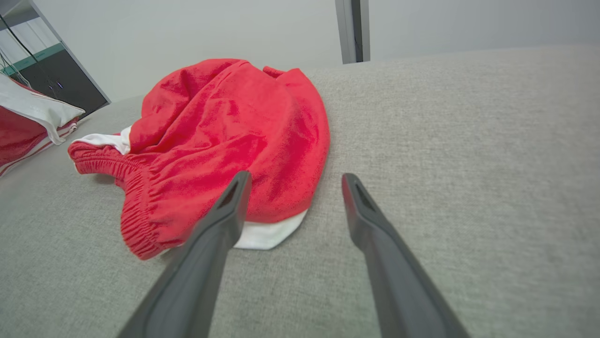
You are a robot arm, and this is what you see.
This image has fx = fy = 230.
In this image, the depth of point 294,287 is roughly 112 millimetres.
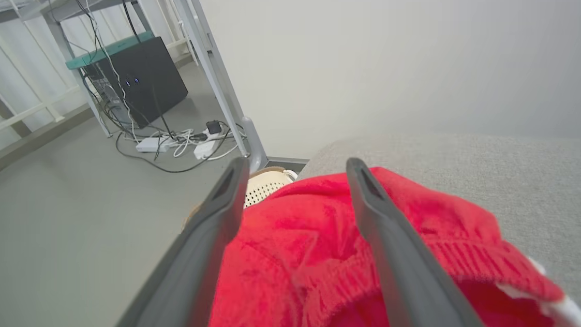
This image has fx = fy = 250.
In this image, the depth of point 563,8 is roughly 356 millimetres.
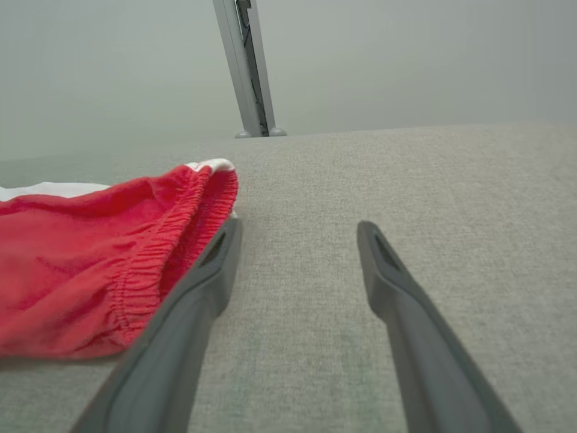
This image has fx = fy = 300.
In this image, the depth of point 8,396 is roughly 142 millimetres.
